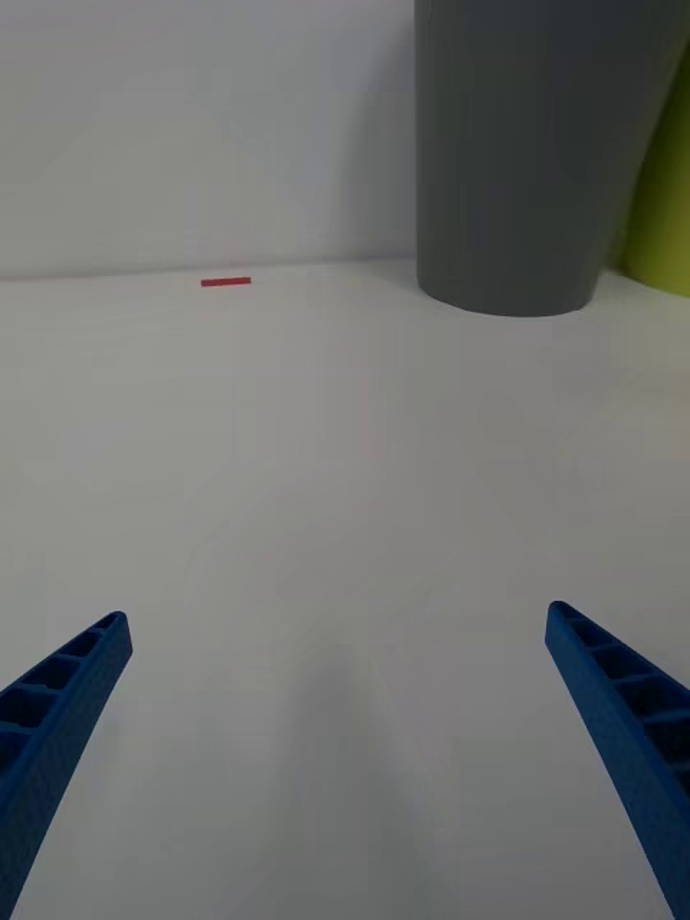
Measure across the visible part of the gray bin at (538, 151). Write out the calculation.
Actual span ≈ 17.1 cm
Edge pixels: (416, 158), (643, 158)
Span in the image = 643 − 416 = 227 px
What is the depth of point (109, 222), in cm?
52.9
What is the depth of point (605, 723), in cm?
10.2
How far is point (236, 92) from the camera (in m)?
0.485
